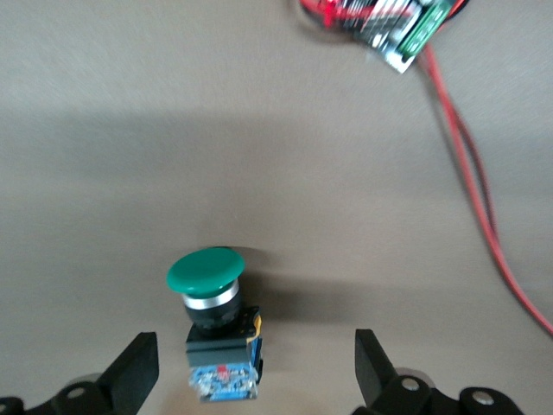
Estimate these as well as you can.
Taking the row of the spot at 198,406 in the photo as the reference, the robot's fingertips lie above it.
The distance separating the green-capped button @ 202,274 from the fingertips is 1.6 in.
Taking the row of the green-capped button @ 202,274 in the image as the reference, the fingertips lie below it.
